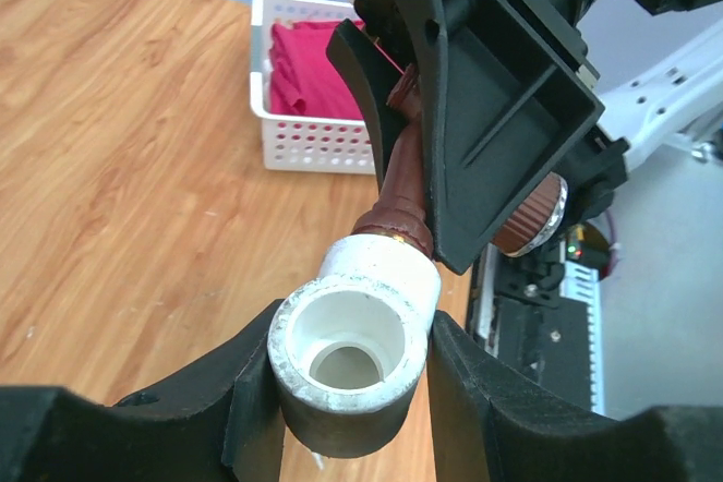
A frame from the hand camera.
Can the hand, opened 20 mm, get around the short white plastic pipe fitting at (353, 320)? (yes/no)
No

Length of the short white plastic pipe fitting at (353, 320)? Use a full sentence.
The true length of the short white plastic pipe fitting at (353, 320), not its pixel size, is 56 mm.

Say which is more distant from the camera: the short white plastic pipe fitting at (353, 320) or the pink-red cloth at (309, 91). Use a full sentence.
Of the two, the short white plastic pipe fitting at (353, 320) and the pink-red cloth at (309, 91), the farther is the pink-red cloth.

